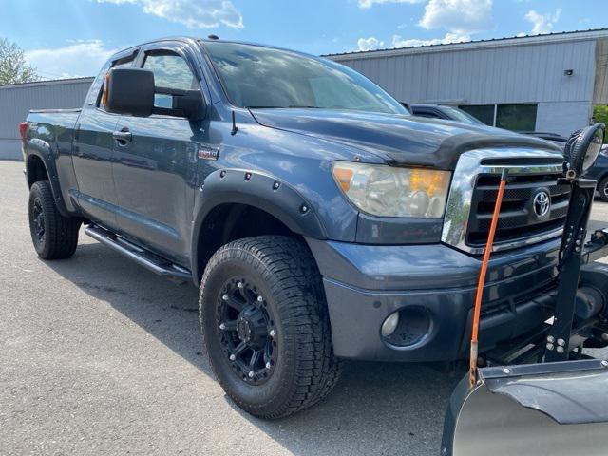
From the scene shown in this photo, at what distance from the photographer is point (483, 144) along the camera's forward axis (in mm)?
2312

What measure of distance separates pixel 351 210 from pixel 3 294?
362 cm

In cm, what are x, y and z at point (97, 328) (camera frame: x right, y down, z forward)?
(-146, 71, 374)

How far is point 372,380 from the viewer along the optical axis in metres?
3.05

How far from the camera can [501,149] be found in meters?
2.34

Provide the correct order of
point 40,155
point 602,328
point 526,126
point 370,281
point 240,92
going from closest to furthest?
point 370,281 < point 602,328 < point 240,92 < point 40,155 < point 526,126

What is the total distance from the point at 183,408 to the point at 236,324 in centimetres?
52

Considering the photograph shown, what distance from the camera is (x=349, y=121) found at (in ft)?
8.23

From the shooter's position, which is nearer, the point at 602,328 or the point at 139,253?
the point at 602,328

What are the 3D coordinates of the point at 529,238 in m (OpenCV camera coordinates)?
(1.05, 0.05, 2.46)

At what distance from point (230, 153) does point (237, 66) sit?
2.73 ft

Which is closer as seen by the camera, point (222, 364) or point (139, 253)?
point (222, 364)

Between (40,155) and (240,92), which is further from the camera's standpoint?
(40,155)

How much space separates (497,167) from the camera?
7.20 feet

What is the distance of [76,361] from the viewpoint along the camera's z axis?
3.21m

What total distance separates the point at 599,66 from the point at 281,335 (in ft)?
53.2

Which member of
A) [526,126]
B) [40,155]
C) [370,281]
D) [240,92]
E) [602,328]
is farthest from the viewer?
[526,126]

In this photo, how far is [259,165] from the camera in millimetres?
2490

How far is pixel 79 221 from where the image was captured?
17.4ft

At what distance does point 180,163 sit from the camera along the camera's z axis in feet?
10.1

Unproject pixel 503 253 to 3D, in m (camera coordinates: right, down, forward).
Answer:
(0.88, 0.11, 2.33)

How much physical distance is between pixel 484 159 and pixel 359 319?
2.76ft

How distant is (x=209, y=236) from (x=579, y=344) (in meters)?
1.95
